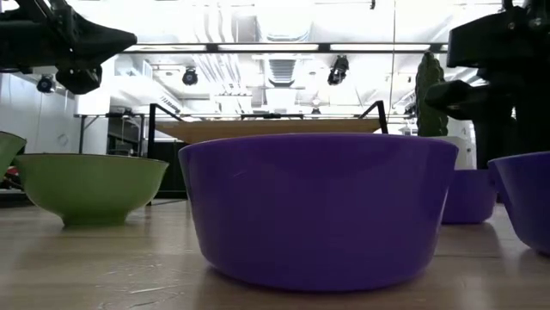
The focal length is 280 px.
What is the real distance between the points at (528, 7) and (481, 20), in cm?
2.8
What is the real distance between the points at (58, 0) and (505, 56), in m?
0.523
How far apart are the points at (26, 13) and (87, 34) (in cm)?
7.9
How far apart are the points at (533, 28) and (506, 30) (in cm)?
1.5
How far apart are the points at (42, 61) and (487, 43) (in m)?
0.487
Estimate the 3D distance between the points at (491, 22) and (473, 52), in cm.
2.3
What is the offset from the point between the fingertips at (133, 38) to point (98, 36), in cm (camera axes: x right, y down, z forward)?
-3.4, 0.8, -2.6
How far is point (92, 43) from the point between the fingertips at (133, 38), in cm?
5.5
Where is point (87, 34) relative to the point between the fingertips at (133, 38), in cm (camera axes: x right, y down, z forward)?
-4.7, 0.7, -2.9
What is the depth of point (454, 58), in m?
0.241
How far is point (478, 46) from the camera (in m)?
0.220
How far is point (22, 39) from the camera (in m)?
0.340
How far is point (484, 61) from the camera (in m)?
0.241
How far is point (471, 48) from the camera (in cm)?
22.6
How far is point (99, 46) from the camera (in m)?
0.371
